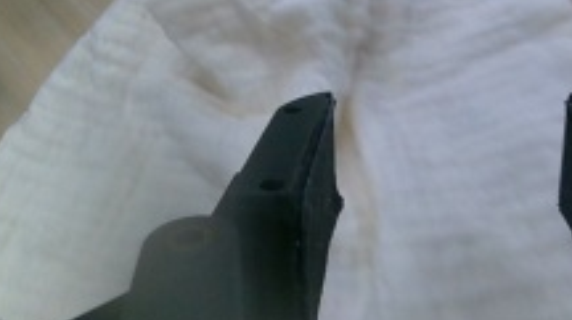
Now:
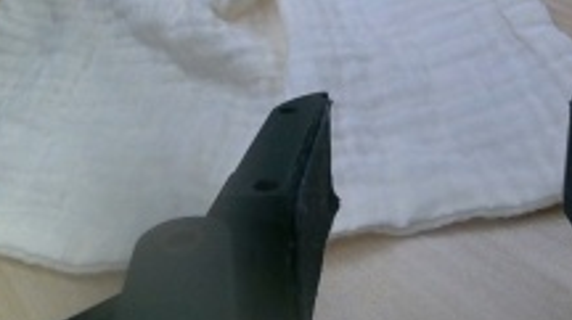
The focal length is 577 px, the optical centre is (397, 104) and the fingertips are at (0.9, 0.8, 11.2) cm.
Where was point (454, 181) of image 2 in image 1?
out of view
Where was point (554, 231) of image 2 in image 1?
out of view
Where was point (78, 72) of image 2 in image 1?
[123, 199]
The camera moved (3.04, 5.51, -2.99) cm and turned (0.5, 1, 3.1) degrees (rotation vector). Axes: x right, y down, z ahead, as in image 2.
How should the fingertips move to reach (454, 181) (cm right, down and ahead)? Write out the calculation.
Match in image 1: out of view, so can't triangulate
Depth by eye ≈ 16.8 cm
Right of the camera = (x - centre x) * depth / focal length = (454 - 397) * 16.8 / 577 = 1.7 cm
Down from the camera = (y - centre y) * depth / focal length = (181 - 104) * 16.8 / 577 = 2.2 cm
Offset = (right, down, depth) - fingertips = (1.7, 2.2, 16.8) - (0.9, 0.8, 11.2) = (0.8, 1.4, 5.6) cm
Would closing now pinch that exact spot? no
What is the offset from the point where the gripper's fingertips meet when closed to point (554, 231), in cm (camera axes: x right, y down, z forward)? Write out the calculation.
Match in image 1: out of view, so can't triangulate
Depth by eye ≈ 15.5 cm
Right of the camera = (x - centre x) * depth / focal length = (554 - 397) * 15.5 / 577 = 4.2 cm
Down from the camera = (y - centre y) * depth / focal length = (231 - 104) * 15.5 / 577 = 3.4 cm
Offset = (right, down, depth) - fingertips = (4.2, 3.4, 15.5) - (0.9, 0.8, 11.2) = (3.3, 2.6, 4.3) cm
Would closing now pinch that exact spot? no
